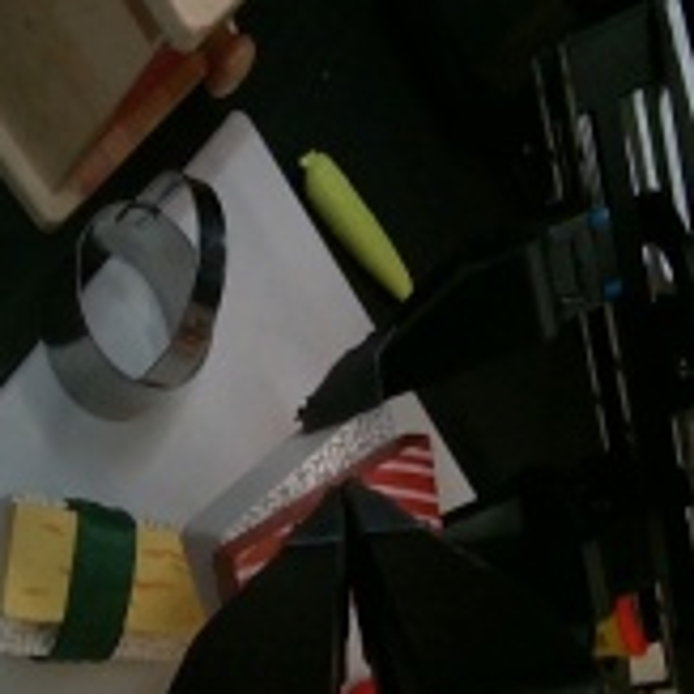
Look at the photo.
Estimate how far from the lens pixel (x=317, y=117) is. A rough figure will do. Around 41 centimeters
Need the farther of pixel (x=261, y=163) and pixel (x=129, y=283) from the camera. Pixel (x=261, y=163)
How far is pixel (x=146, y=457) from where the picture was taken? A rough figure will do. Around 27 centimeters
